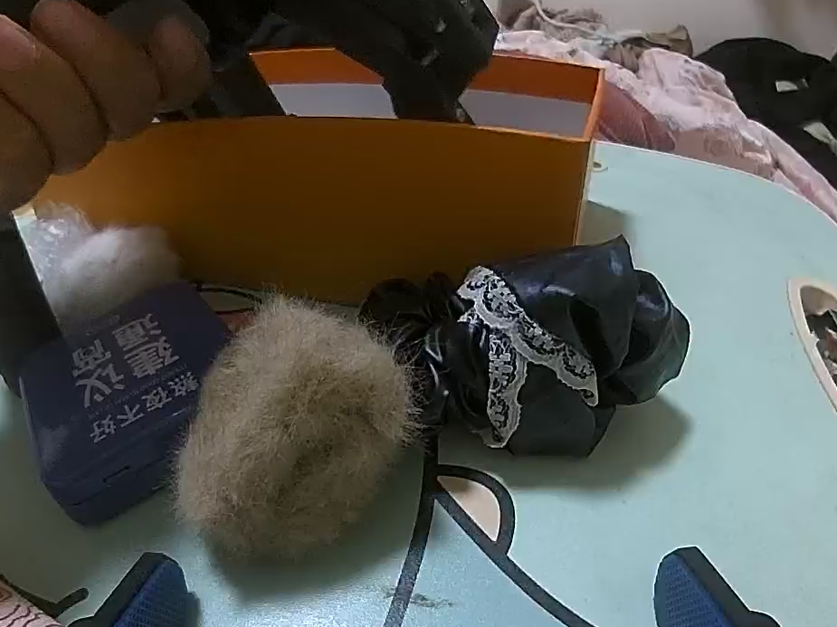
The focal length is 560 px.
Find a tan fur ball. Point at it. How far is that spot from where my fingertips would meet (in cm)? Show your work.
Where the fingertips would meet: pixel (425, 551), depth ≈ 12.9 cm
Tan fur ball: pixel (307, 413), depth ≈ 10.7 cm
Ahead = object depth − fingertip depth = 10.7 − 12.9 = -2.2 cm
Right of the fingertips ≈ -2.3 cm
Down from the fingertips ≈ -3.3 cm
Total distance = √(ahead² + right² + down²) = √((-2.2)² + (-2.3)² + (-3.3)²) = 4.6 cm
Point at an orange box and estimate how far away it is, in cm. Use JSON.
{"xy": [327, 200], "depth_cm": 15.6}
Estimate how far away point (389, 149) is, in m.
0.138
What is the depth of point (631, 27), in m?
1.015
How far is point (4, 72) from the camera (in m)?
0.071
